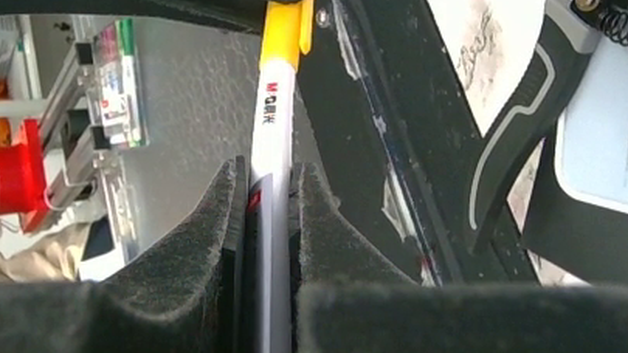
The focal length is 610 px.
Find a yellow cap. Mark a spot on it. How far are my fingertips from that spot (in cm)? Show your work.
Where the fingertips would meet: pixel (278, 172), depth ≈ 14.9 cm
Yellow cap: pixel (289, 19), depth ≈ 18.2 cm
Ahead = object depth - fingertip depth = 18.2 - 14.9 = 3.3 cm
Right of the fingertips ≈ 0.2 cm
Down from the fingertips ≈ -4.1 cm
Distance = sqrt(ahead^2 + right^2 + down^2) = sqrt(3.3^2 + 0.2^2 + (-4.1)^2) = 5.3 cm
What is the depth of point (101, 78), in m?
0.730
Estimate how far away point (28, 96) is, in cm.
202.8
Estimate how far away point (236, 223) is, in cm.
10.3
